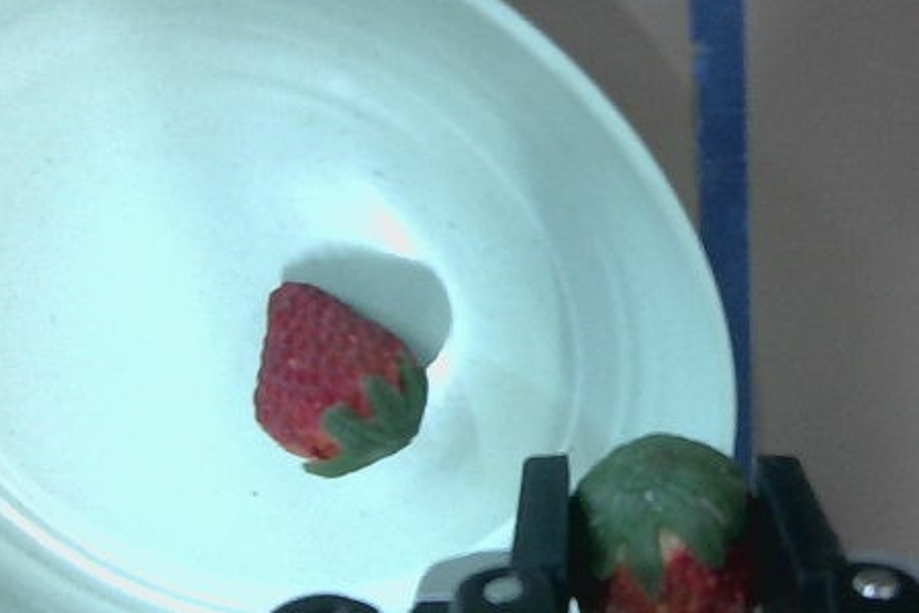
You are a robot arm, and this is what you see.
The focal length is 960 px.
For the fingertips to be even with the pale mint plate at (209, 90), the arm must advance 0.03 metres.
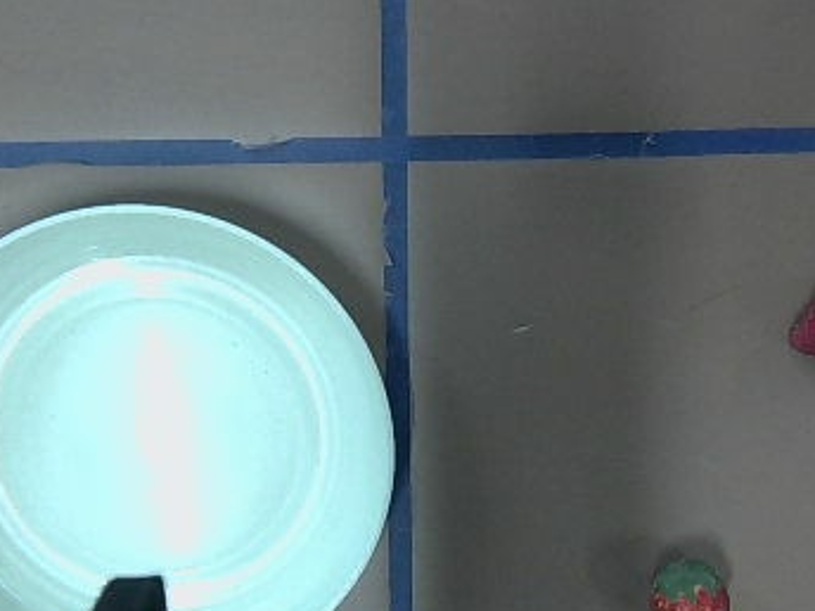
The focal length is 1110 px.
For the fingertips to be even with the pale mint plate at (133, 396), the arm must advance 0.28 metres.
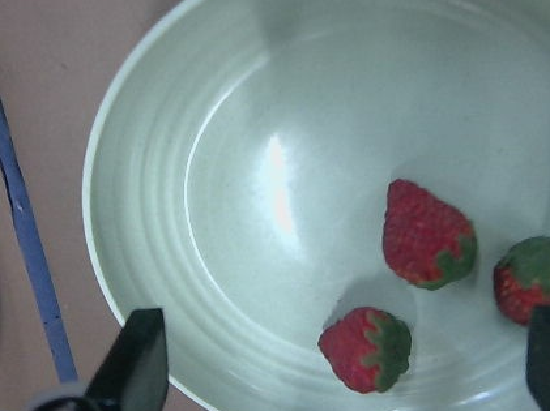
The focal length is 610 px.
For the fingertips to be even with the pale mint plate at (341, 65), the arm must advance 0.05 metres.
